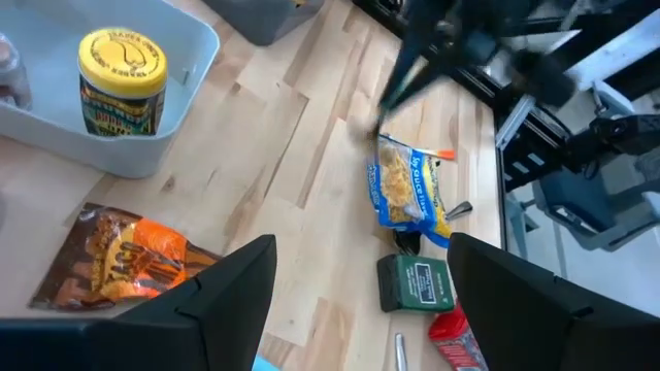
Which side of the frame should the arm head for if it wants to avoid the light grey bin at (46, 25): right or left?
A. left
B. right
B.
Is the right half of the image free of the yellow-lidded jar at (122, 60)?
A. no
B. yes
B.
To move the yellow-lidded jar at (122, 60) farther from the middle of the picture, which way would it have to go, left or right?
A. right
B. left
B.
